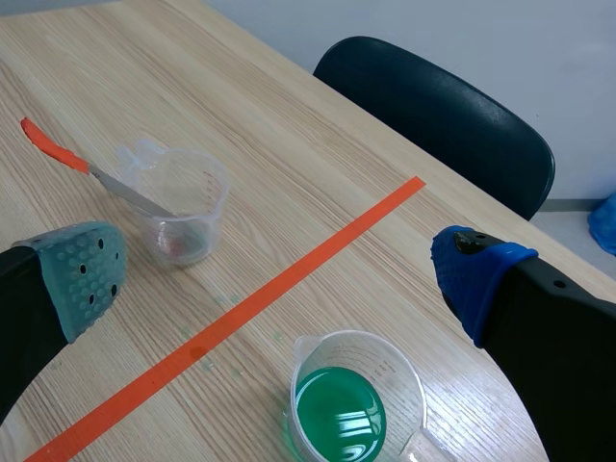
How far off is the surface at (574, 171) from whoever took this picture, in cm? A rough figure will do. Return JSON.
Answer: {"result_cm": 147}
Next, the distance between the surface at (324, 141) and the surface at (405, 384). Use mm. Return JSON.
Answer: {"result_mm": 372}
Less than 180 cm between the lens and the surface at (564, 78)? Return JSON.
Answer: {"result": true}
